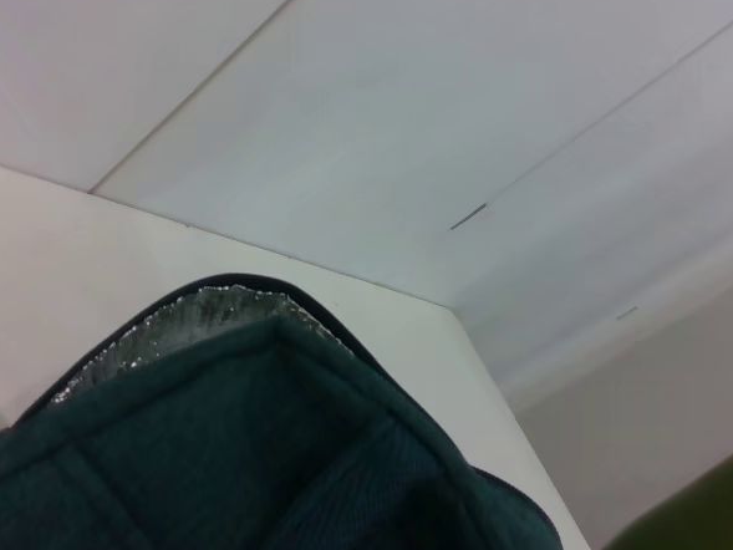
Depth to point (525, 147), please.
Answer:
70.2 centimetres.
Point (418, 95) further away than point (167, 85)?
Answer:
Yes.
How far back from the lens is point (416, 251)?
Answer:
80.7 centimetres.
